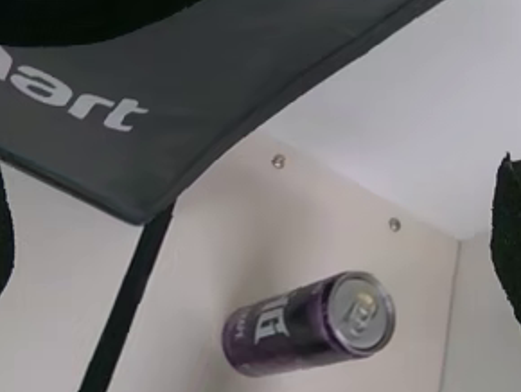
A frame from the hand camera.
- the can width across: 5.4 cm
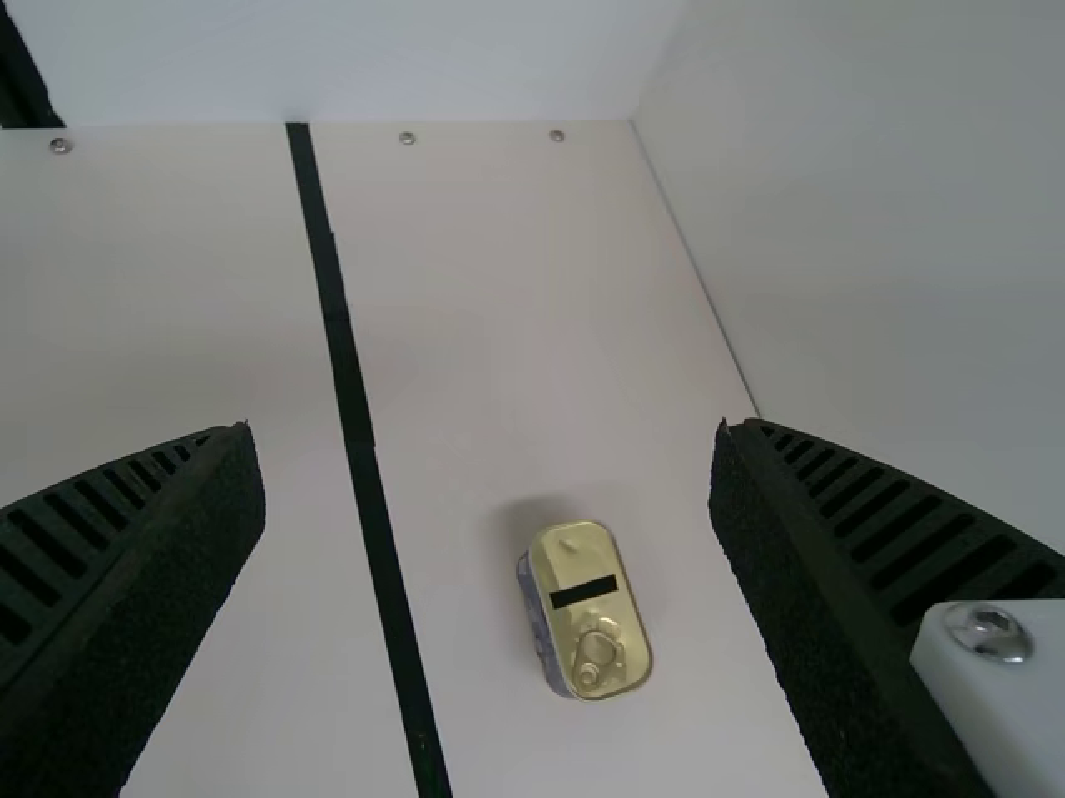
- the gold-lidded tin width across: 6.4 cm
